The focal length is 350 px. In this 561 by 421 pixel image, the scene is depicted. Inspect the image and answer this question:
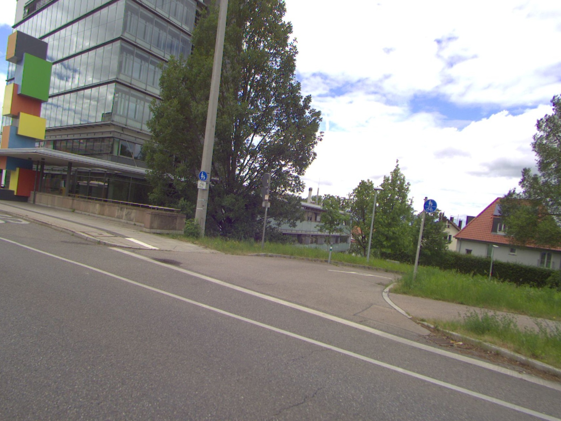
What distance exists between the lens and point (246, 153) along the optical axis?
18560 mm

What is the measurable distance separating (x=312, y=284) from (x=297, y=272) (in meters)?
1.77

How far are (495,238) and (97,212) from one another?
47.2 meters

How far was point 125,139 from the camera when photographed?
92.8 feet

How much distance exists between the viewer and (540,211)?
30830 millimetres

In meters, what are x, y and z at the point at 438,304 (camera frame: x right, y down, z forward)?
(3.99, 2.29, 8.76)

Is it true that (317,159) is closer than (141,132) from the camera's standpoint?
Yes

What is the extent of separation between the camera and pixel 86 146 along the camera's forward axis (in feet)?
100.0

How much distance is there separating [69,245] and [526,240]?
3453cm

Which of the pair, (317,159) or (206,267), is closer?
(206,267)

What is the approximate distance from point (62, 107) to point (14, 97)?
22.0ft

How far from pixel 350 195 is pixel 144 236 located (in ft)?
83.7

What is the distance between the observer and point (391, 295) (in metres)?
9.57

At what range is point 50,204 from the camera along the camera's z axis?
2428cm

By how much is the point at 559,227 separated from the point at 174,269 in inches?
1218

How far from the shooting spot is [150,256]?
10.1 metres

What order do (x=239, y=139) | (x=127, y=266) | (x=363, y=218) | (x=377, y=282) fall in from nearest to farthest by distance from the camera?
(x=127, y=266), (x=377, y=282), (x=239, y=139), (x=363, y=218)

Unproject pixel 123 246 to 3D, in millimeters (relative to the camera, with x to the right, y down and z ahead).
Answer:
(-5088, 1106, 11060)

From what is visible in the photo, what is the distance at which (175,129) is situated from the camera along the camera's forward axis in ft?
56.7

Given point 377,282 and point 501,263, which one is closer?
point 377,282

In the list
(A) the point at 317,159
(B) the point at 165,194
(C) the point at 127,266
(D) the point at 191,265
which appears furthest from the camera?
(A) the point at 317,159

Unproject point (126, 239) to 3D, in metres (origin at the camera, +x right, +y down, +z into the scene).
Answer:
(-5.43, 1.00, 12.11)

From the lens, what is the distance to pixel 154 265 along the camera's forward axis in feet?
28.8
